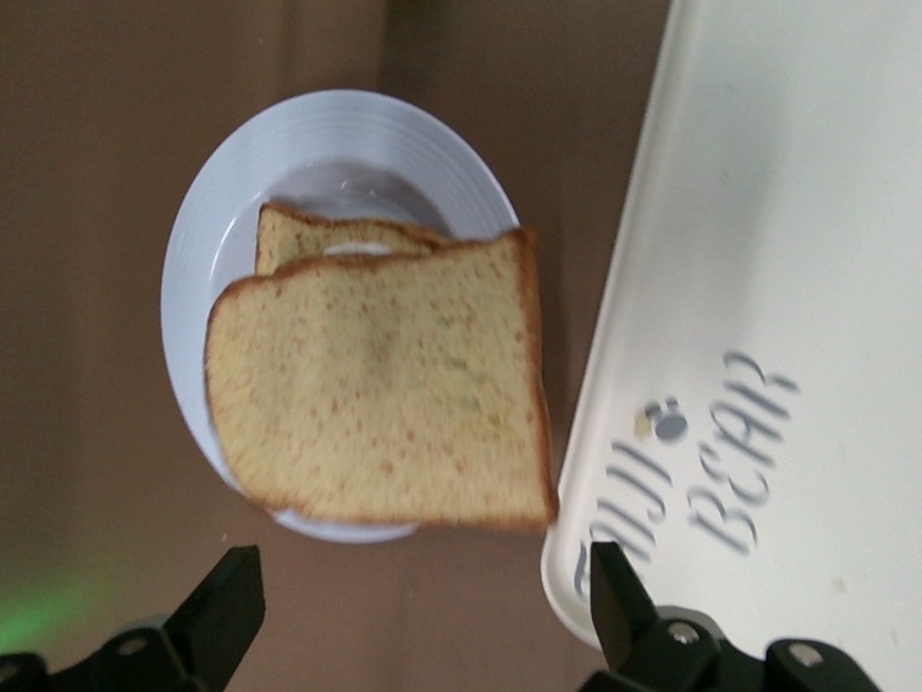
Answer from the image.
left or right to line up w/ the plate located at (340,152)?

Left

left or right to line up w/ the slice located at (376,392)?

Left

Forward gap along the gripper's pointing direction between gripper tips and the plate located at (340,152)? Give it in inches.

About 4.8 in

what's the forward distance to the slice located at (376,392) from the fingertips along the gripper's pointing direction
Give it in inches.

About 2.9 in

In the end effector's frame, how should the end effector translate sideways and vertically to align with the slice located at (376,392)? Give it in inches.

Left by 1.0 in, up by 1.3 in

